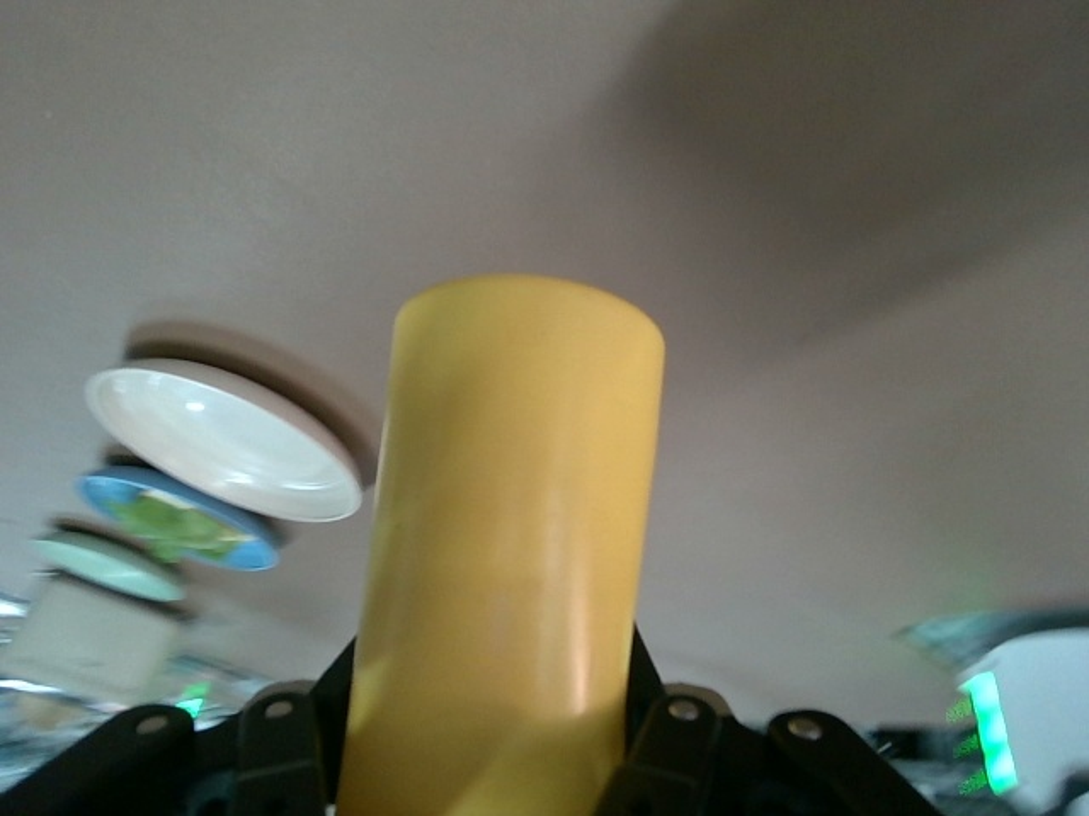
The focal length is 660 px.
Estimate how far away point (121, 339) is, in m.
0.427
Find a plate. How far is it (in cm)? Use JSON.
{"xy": [225, 434], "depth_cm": 49.3}
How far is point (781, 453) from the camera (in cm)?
35.9
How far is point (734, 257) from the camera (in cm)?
26.3
